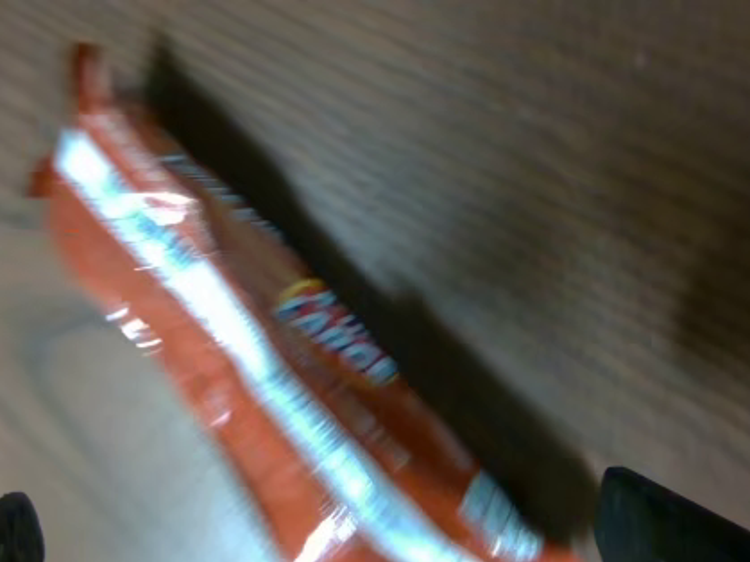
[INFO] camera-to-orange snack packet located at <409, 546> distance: 5 inches.
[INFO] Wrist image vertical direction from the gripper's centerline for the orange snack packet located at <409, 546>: Down.
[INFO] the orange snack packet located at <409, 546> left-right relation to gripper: Right.
